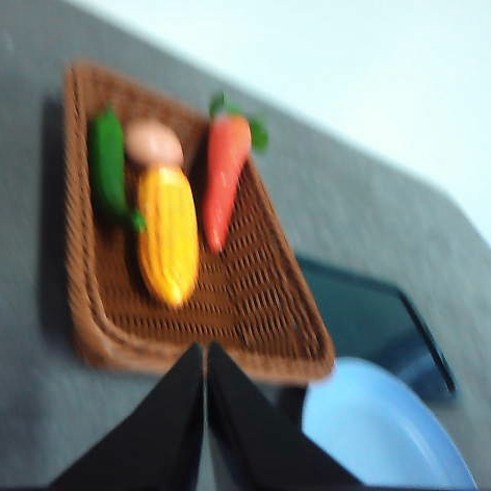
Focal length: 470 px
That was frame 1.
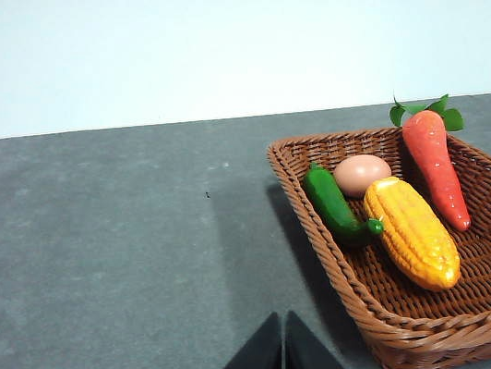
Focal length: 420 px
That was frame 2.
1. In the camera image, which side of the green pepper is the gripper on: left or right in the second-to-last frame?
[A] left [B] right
[B]
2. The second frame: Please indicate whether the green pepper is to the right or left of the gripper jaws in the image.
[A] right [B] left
[A]
